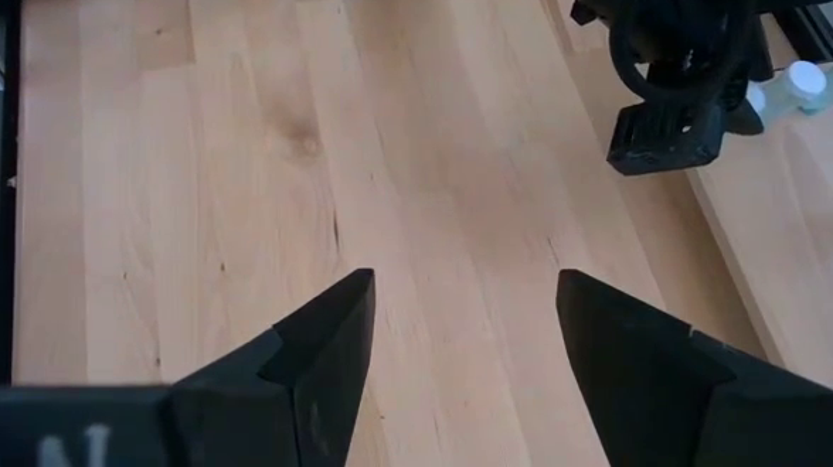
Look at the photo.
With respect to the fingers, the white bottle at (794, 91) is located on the right.
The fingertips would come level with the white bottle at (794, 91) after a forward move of 0.228 m.
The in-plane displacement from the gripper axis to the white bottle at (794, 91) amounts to 0.240 m right and 0.022 m up.
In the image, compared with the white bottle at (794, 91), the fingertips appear lower.
